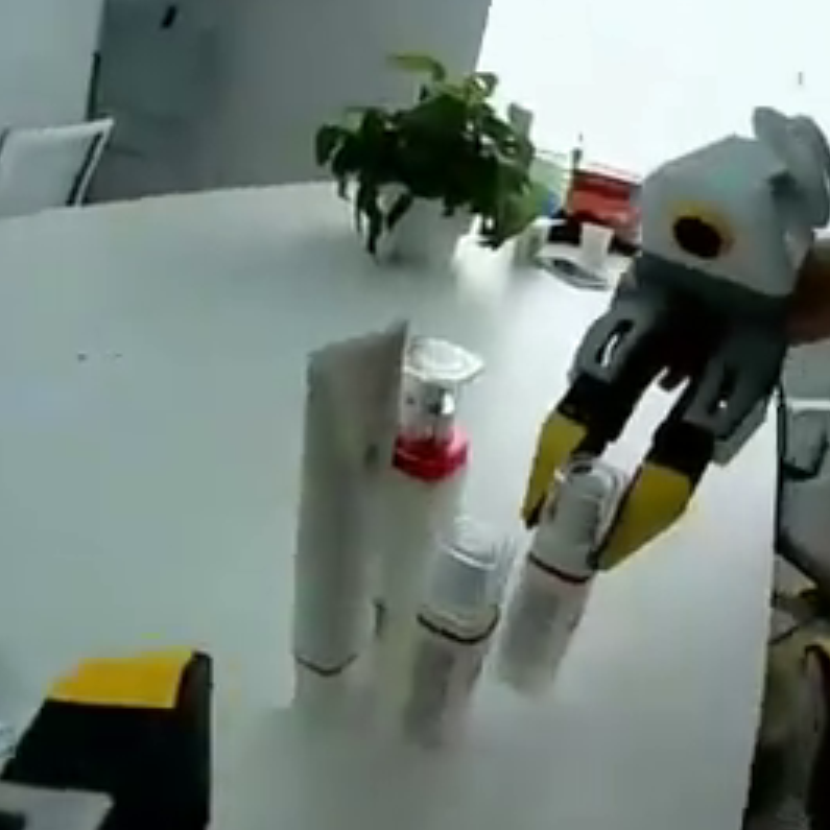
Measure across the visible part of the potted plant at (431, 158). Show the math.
Real span: about 28.2 cm
Opposite edges: (355, 202), (505, 117)
Span in the image = sqrt((505 - 355)^2 + (202 - 117)^2) = 172 px
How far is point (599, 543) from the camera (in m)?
0.258
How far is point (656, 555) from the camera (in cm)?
46.1
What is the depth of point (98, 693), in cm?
7.4
